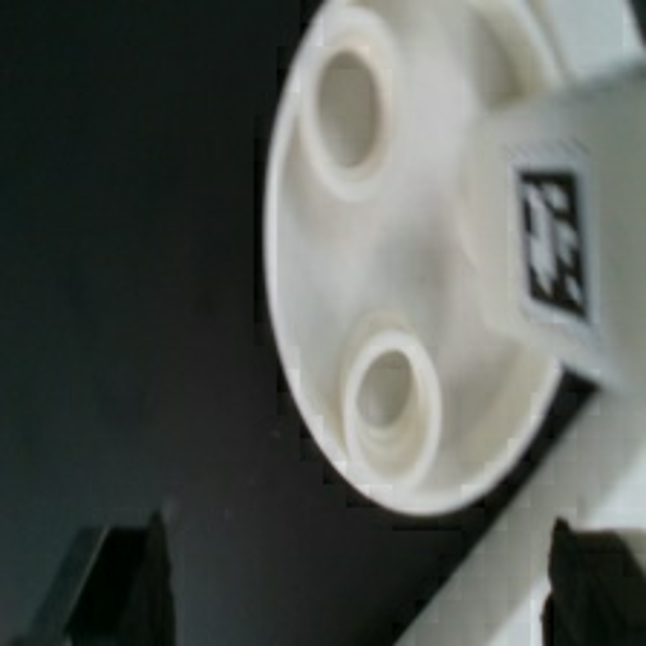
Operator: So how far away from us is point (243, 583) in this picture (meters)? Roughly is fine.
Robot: 0.19 m or so.
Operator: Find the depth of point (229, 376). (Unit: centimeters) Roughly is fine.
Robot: 18 cm.
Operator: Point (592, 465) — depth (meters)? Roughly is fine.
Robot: Estimated at 0.17 m.
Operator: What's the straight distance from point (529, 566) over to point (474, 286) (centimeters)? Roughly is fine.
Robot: 6 cm or so.
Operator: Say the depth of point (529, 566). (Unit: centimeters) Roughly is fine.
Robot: 17 cm from the camera.
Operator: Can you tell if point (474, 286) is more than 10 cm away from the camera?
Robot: Yep
